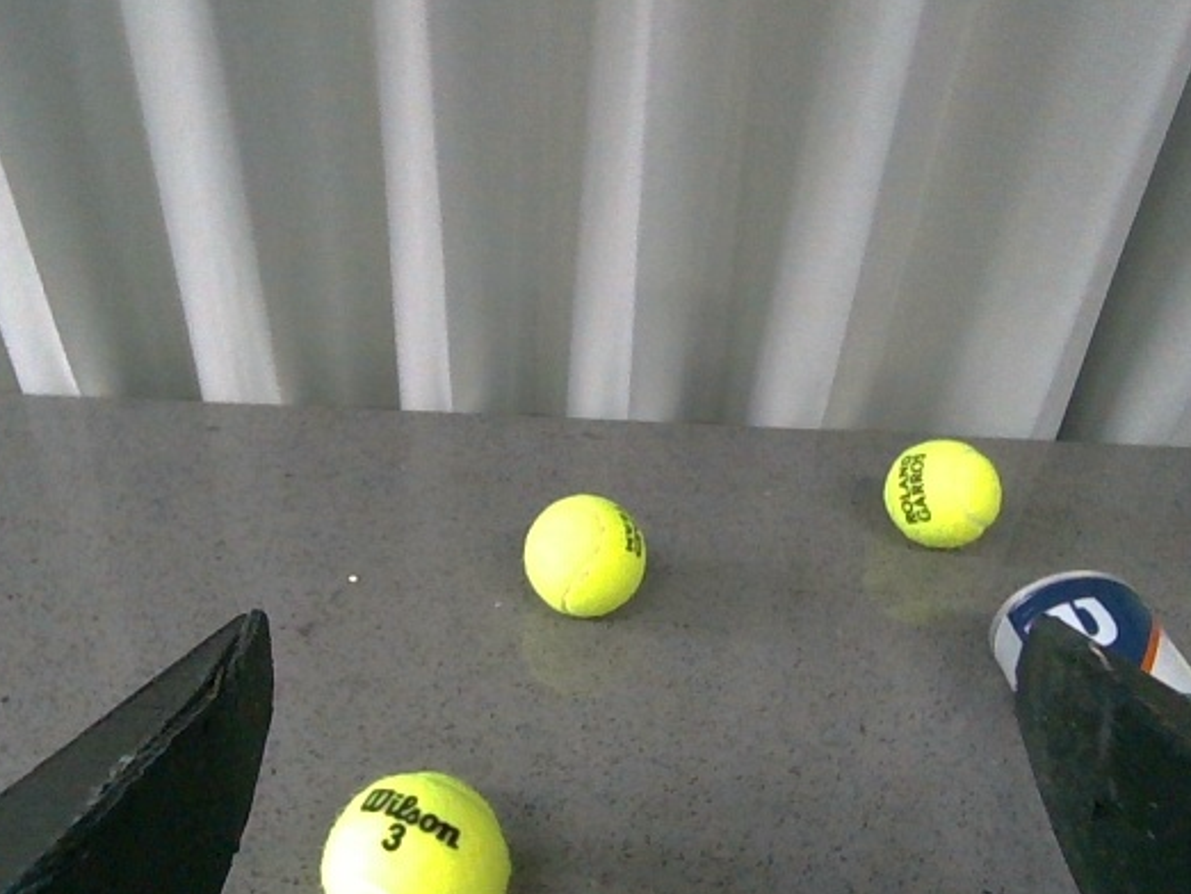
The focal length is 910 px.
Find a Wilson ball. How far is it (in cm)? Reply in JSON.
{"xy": [414, 872], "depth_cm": 30.9}
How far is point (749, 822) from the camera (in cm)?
40.2
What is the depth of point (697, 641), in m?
0.50
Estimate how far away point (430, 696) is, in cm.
45.6
